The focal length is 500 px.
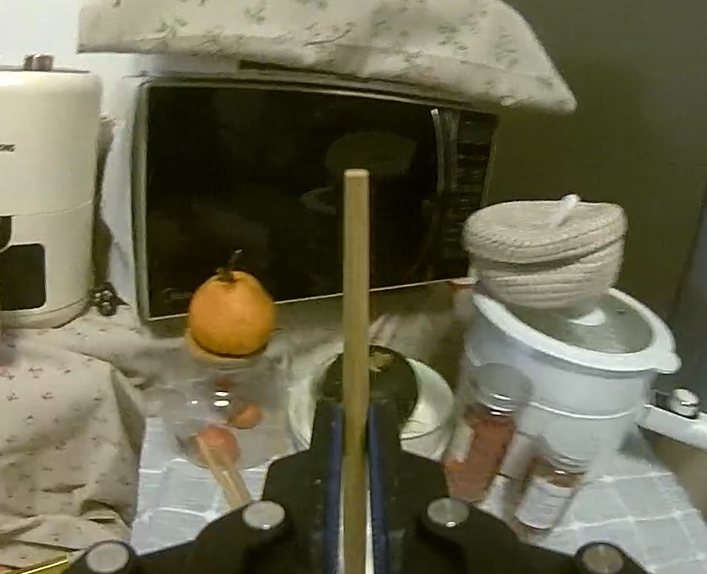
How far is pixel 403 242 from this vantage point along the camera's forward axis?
61.3 cm

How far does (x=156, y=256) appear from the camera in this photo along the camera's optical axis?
46.1 centimetres

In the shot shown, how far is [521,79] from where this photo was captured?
565mm

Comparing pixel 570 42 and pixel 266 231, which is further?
pixel 570 42

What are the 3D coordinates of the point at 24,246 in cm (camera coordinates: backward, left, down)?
(-43.6, 33.7, -4.3)

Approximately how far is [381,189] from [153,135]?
0.26 metres

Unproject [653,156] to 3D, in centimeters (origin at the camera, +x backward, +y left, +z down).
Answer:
(-59.9, -42.1, -18.5)

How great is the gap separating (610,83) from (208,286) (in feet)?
2.07

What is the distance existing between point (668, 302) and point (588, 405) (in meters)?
0.30

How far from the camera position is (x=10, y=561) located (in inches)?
17.92

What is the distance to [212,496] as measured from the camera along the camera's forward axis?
42.9cm

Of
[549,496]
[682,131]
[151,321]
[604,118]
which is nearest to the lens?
[549,496]

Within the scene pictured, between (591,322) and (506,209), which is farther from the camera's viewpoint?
(506,209)

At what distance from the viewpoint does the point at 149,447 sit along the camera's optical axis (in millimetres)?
480

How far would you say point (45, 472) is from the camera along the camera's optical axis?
478 mm

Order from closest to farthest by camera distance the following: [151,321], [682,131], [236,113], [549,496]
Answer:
1. [549,496]
2. [236,113]
3. [151,321]
4. [682,131]

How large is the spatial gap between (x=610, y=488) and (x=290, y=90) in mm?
553

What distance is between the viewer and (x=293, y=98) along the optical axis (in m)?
0.47

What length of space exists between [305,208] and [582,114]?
477 millimetres

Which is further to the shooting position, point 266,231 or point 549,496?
point 266,231

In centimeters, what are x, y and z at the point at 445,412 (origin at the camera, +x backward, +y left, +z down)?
(-49.6, -9.4, 12.8)

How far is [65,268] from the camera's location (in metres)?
0.48

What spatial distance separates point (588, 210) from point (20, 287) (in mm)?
590
